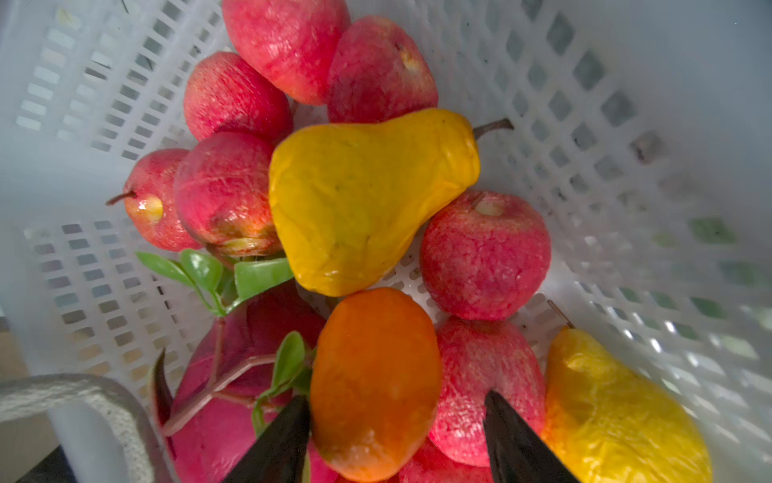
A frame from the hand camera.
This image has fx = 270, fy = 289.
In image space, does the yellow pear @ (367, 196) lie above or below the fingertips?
above
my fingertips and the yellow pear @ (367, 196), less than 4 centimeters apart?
no
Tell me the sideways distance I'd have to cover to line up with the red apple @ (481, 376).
3.6 centimeters right
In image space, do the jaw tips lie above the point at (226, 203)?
no
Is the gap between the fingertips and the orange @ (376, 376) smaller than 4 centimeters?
yes
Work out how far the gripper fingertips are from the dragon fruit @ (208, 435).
8.0 centimeters
